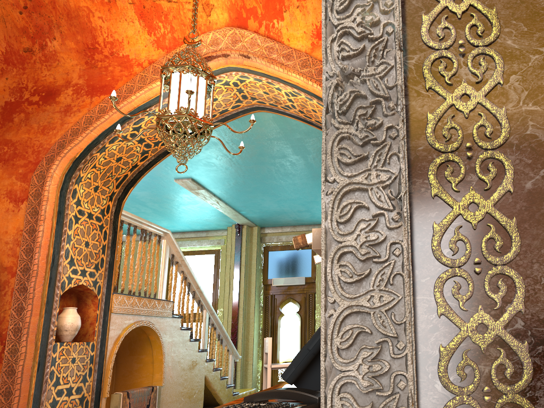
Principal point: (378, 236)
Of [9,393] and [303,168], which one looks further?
[303,168]

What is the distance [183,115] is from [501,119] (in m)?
3.22

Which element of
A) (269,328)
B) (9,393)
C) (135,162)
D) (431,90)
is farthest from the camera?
(269,328)

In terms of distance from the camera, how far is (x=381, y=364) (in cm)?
113

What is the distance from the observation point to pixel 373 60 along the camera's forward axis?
133cm

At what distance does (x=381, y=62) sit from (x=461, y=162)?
1.23ft

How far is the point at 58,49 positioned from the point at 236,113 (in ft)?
6.69

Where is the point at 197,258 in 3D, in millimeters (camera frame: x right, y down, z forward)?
(-5241, 629, 12933)

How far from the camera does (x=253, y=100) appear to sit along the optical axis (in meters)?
5.95

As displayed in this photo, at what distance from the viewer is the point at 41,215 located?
15.7 feet

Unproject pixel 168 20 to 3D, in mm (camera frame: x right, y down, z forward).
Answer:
(-2407, -2398, 5025)

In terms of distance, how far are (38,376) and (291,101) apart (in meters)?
4.02

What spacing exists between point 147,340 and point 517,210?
7.04 m

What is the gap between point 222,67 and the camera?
520cm

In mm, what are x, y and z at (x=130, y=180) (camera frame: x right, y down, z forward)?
(-3338, -738, 6014)

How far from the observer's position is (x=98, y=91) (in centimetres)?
519

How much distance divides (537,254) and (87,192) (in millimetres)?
5773

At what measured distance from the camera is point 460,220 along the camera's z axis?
1.30 m

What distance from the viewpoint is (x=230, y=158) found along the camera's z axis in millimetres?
7929

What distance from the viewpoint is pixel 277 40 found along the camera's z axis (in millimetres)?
5060

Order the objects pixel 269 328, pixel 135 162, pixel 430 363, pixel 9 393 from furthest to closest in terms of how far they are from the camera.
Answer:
pixel 269 328 > pixel 135 162 > pixel 9 393 > pixel 430 363

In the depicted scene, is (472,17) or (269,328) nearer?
(472,17)

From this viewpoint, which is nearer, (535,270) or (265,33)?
(535,270)
